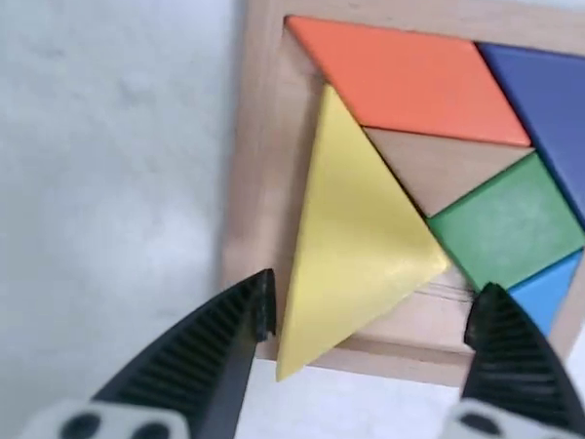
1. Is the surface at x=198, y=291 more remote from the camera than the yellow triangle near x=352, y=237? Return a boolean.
True
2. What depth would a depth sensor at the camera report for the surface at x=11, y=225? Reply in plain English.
Depth: 16 centimetres.
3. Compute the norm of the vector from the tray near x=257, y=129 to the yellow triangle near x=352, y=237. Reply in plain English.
Around 4 centimetres.
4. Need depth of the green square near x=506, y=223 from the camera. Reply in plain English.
Maybe 13 centimetres.
